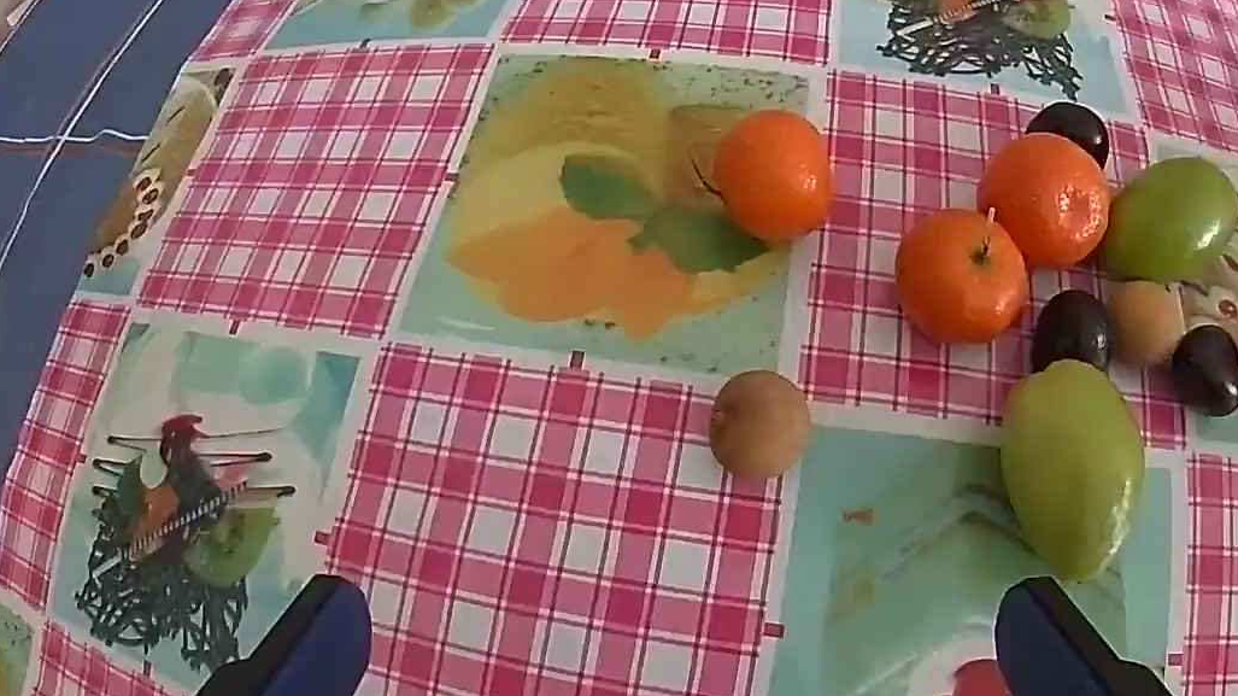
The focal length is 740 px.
Which direction, left or right, should a viewer glance to move from the small brown fruit at (758, 426) over to the green fruit at (1074, 454) in this picture?
Right.
If the tangerine at (1046, 192) slid steadily rightward across the picture while the small brown fruit at (758, 426) stayed put, would their side-to-side gap shrink at first?
No.
Sweeping upward from the bottom border of the picture, would the small brown fruit at (758, 426) be reached after the tangerine at (1046, 192)?
No.
Which side should I shove the green fruit at (1074, 454) from, right or left, so it slides out of the frame across the closer side edge?
Left.
